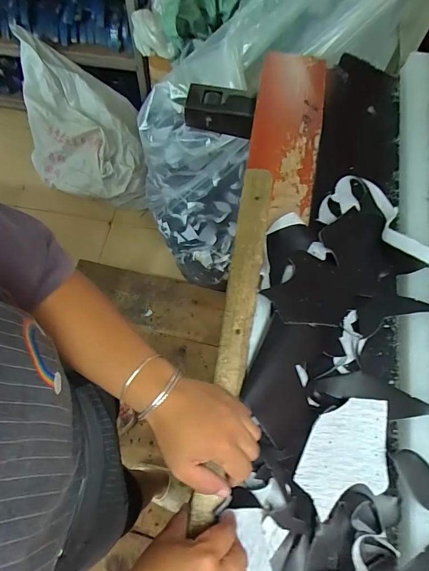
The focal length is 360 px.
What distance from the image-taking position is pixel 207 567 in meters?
0.281

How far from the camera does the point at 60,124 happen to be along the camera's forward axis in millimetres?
1362

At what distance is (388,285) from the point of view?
0.515 m

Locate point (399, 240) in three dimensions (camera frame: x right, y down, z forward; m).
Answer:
(0.246, -0.058, 0.497)

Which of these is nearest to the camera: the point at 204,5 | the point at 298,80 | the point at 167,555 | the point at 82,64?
the point at 167,555

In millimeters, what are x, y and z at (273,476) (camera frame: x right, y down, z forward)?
(64, 209, 379)

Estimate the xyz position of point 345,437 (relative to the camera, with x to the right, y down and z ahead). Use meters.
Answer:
(0.154, 0.180, 0.417)

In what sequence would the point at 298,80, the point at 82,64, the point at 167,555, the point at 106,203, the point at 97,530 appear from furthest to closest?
the point at 106,203 > the point at 82,64 > the point at 298,80 > the point at 97,530 > the point at 167,555

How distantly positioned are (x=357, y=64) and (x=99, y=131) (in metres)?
0.984

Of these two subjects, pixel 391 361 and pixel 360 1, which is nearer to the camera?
pixel 391 361

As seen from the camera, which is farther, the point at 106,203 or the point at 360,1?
the point at 106,203

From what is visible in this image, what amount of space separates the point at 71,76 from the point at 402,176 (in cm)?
124.8

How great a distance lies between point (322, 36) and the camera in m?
0.674

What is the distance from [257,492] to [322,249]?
1.038 feet

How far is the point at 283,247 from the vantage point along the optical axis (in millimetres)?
498

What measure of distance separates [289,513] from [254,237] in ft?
1.061

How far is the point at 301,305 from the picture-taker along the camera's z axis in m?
0.452

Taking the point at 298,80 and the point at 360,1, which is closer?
the point at 360,1

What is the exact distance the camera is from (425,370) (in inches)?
17.26

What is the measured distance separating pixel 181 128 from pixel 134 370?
66.6cm

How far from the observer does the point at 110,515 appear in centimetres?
56.2

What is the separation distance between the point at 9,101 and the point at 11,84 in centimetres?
6.7

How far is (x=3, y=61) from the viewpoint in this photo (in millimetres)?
1478
